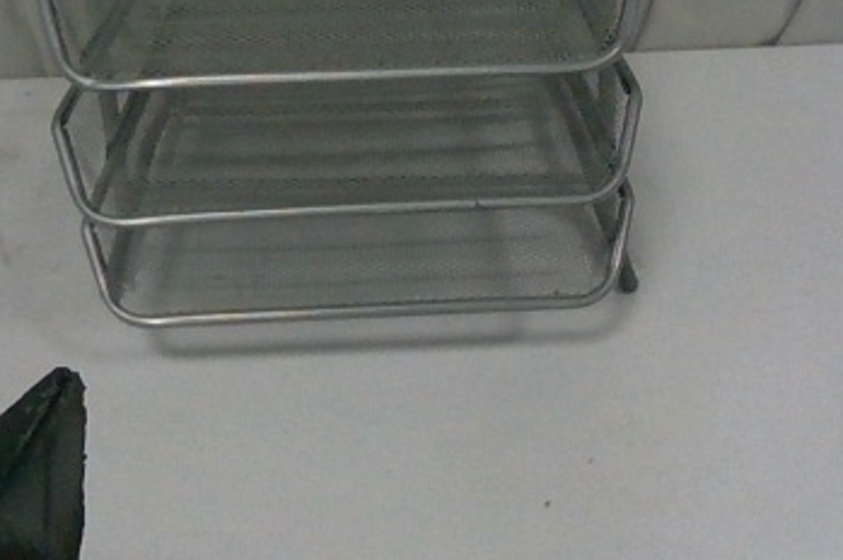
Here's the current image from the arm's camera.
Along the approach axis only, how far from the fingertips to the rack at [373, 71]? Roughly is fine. 0.29 meters
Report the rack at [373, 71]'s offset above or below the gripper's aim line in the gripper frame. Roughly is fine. down by 0.10 meters
